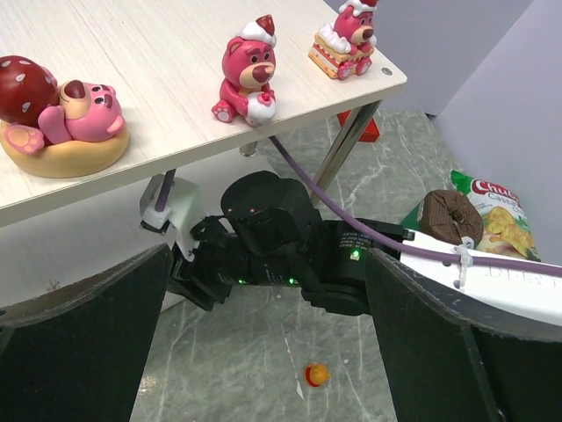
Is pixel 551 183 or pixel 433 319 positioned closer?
pixel 433 319

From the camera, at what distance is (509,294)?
0.842 feet

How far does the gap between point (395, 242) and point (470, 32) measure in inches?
29.23

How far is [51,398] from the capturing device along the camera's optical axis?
74mm

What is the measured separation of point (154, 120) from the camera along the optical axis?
227 mm

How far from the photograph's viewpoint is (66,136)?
6.72 inches

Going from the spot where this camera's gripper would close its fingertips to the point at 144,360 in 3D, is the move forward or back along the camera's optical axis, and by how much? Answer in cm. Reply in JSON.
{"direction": "back", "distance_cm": 2.6}

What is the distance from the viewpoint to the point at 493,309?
0.084m

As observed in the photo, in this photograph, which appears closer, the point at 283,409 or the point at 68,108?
the point at 68,108

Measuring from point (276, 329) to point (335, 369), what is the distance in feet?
0.350

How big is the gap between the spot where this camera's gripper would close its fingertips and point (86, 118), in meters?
0.116

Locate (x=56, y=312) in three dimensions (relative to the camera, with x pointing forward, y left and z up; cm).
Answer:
(7.7, 5.0, -2.2)

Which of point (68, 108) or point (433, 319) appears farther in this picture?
point (68, 108)

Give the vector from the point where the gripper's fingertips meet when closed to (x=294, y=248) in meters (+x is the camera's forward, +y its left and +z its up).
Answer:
(0.138, -0.018, -0.012)

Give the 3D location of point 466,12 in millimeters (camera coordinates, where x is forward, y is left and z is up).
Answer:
(735, -404, 433)

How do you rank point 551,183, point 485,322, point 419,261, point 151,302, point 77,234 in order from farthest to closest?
point 551,183
point 77,234
point 419,261
point 151,302
point 485,322

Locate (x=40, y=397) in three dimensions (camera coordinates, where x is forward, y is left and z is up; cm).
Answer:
(7.1, 5.0, -3.8)

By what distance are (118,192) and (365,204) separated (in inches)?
18.57

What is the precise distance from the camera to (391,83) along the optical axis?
0.338m

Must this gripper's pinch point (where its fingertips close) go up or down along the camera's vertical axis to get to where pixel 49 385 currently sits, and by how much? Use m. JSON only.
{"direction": "down", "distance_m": 0.019}

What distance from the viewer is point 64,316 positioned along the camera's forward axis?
7.7 centimetres

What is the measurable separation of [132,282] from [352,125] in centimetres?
33.8

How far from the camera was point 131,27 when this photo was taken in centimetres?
27.4

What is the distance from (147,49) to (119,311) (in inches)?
9.10

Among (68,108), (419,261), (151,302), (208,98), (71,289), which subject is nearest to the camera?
(71,289)

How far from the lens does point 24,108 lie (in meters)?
0.155

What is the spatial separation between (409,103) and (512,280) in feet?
2.589
